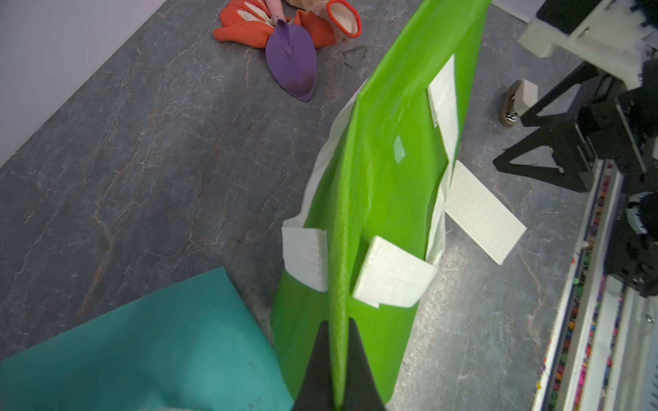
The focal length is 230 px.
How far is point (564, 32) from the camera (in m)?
0.167
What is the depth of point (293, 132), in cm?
32.8
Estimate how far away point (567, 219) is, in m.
0.335
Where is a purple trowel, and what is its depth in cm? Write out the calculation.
Pixel: (291, 57)
Edges: (265, 51), (315, 51)
Size in pixels = 315 - 265 = 50 px
Real size ~ 7.3 cm
Distance from the camera = focal length * real size / size in pixels = 230 * 7.3 / 50 = 33.6 cm
